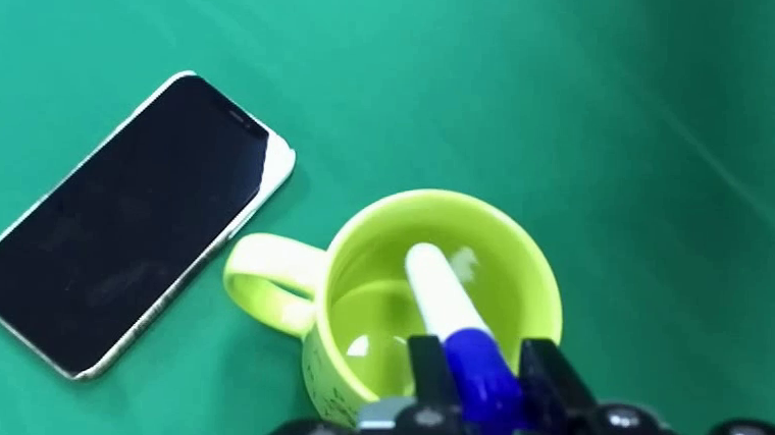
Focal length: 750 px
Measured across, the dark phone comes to 7 cm.
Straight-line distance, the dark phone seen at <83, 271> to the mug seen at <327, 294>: 14 cm.
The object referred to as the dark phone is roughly 15 cm long.
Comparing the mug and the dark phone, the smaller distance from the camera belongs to the mug.
